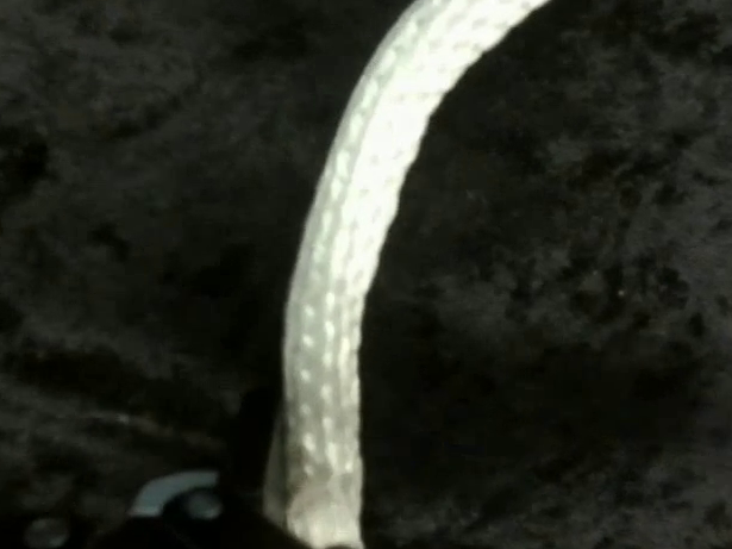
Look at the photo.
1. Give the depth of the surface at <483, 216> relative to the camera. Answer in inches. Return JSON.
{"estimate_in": 6.4}
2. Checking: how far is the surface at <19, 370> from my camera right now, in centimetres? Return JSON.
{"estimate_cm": 15.5}
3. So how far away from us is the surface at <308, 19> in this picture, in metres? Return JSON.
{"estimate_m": 0.151}
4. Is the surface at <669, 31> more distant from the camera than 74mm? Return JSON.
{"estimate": true}
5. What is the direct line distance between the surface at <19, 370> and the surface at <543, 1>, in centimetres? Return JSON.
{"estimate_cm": 11.4}
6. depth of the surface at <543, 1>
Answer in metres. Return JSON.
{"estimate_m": 0.158}
